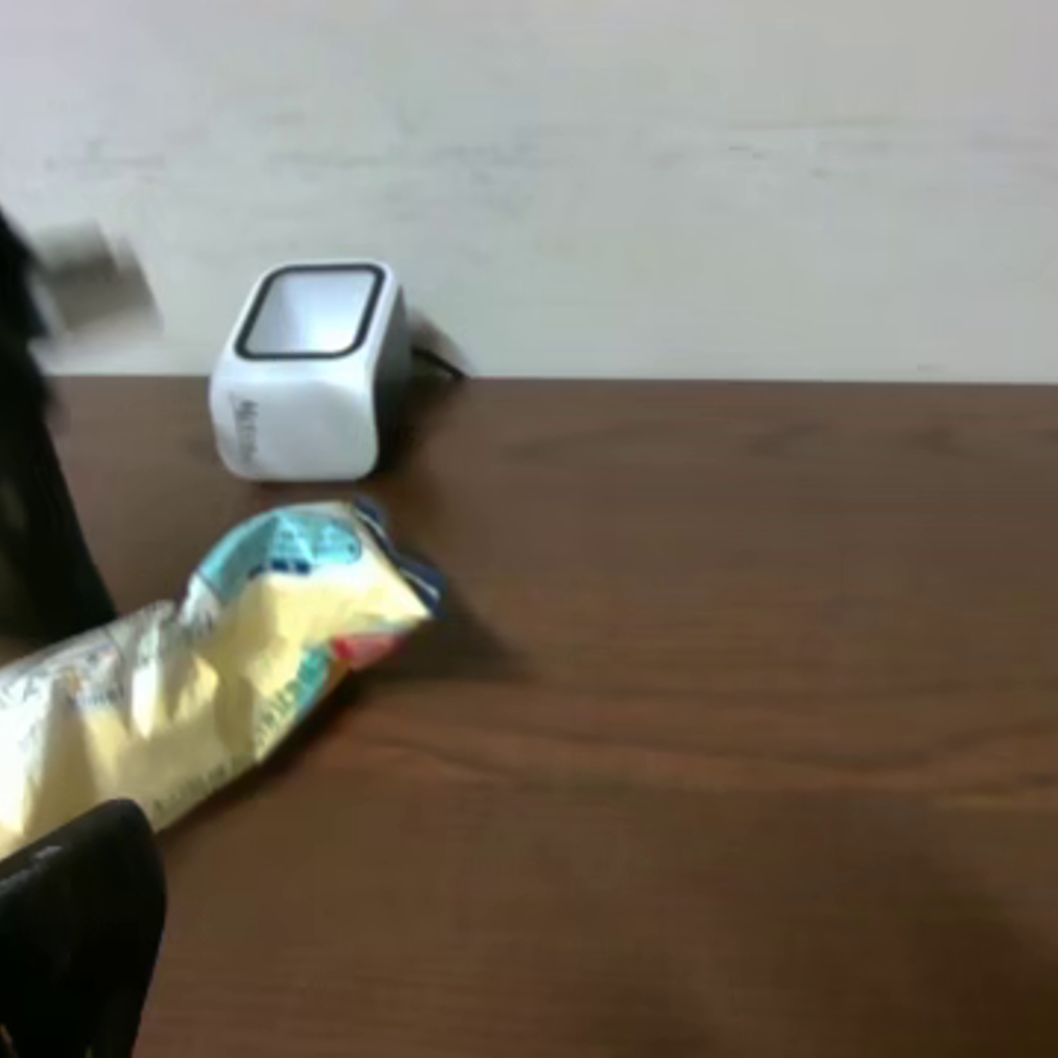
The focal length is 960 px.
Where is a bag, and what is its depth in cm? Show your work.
Location: (139, 706)
Endpoints: (90, 632), (190, 812)
Apparent span = √((190 - 90)² + (812 - 632)²) = 206 px
Physical span ≈ 6.6 cm
Depth = focal length · physical span / apparent span = 960 · 6.6 / 206 = 30.8 cm
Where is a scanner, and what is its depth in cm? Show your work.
Location: (307, 365)
Endpoints: (213, 371), (415, 371)
Apparent span = 415 - 213 = 202 px
Physical span ≈ 10.9 cm
Depth = focal length · physical span / apparent span = 960 · 10.9 / 202 = 51.8 cm
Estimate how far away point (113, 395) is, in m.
0.62
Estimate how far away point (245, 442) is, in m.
0.50
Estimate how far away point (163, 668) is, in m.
0.30
